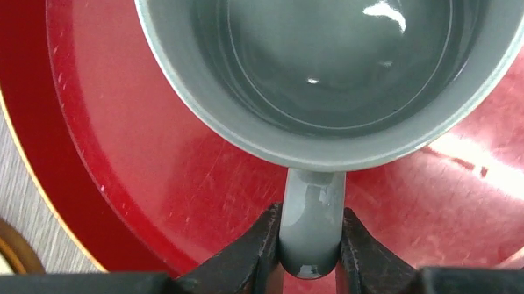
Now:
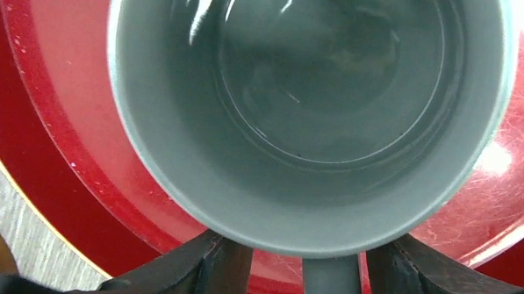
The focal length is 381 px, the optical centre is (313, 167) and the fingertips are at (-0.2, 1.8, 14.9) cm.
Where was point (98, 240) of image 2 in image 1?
[124, 261]
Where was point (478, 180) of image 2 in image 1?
[483, 199]
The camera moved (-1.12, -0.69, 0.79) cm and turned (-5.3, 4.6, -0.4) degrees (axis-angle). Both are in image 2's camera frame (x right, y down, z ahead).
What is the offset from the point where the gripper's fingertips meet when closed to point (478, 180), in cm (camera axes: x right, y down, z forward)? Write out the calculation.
In image 1: (483, 199)
Lens distortion: small
With the camera's turn undone = (483, 199) rotated by (5.3, -4.6, 0.4) degrees = (447, 164)
Parallax in x = 447 - 478 = -31 px
Pixels from centre = 447 - 313 = 134 px
Depth = (focal length * move right - pixels from centre * move ahead) / parallax = (381 * (-1.12) - 134 * 0.79) / (-31) = (-426.72 - 105.86) / (-31) = -532.58 / (-31) = 17.2 cm
Right of the camera = (x - centre x) * depth / focal length = (478 - 313) * 17.2 / 381 = 7.4 cm
Down from the camera = (y - centre y) * depth / focal length = (180 - 167) * 17.2 / 381 = 0.6 cm
Offset = (right, down, depth) - fingertips = (7.4, 0.6, 17.2) - (-0.2, 1.8, 14.9) = (7.6, -1.2, 2.3) cm
Between the fingers? no
